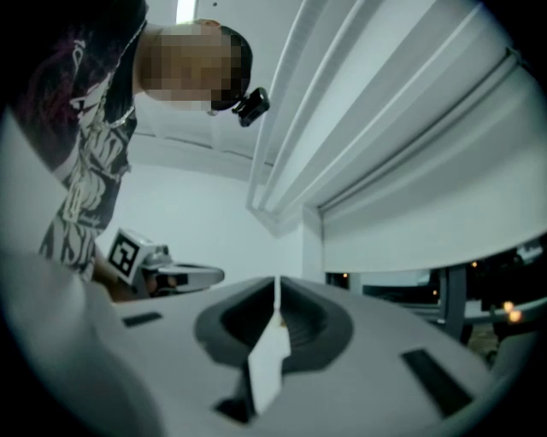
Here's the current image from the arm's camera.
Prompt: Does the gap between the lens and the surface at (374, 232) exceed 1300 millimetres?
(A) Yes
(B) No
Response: B

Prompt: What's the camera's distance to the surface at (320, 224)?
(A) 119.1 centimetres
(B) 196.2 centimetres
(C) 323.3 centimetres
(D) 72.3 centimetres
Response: A

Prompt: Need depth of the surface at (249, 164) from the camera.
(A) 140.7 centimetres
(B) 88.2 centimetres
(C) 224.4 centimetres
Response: C

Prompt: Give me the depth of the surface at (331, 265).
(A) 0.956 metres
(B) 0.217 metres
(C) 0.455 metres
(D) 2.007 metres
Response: A

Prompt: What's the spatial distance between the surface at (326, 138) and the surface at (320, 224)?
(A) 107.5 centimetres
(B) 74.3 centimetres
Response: B

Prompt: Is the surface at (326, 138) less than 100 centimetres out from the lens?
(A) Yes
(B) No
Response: A

